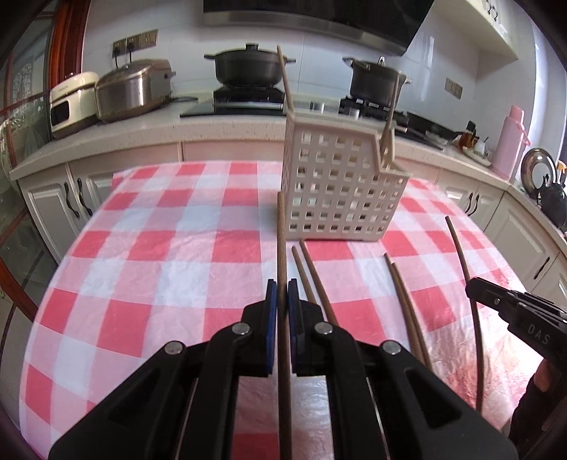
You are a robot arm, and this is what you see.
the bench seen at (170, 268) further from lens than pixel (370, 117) No.
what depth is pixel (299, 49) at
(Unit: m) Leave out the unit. 0.719
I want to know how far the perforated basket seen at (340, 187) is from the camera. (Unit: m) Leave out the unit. 0.227
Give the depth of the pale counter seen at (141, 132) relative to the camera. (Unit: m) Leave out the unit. 0.365
